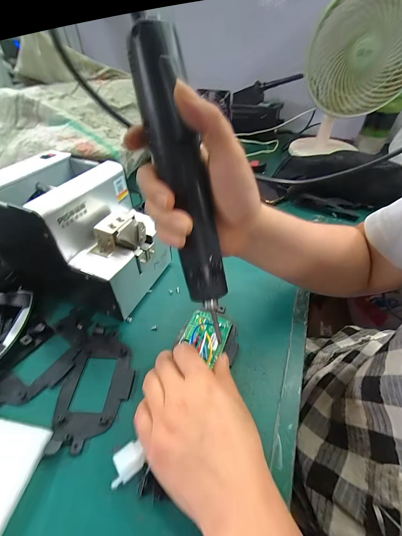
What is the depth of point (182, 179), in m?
0.161
